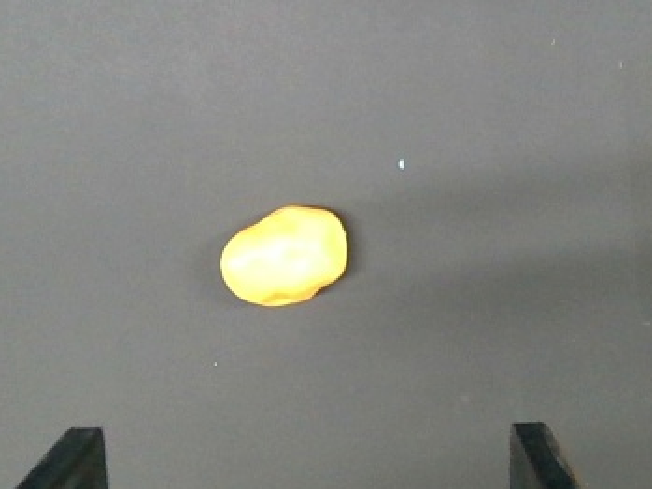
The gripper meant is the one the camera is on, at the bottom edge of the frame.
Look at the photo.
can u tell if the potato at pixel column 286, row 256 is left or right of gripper left
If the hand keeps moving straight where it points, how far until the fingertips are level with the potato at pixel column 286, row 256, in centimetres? 35.6
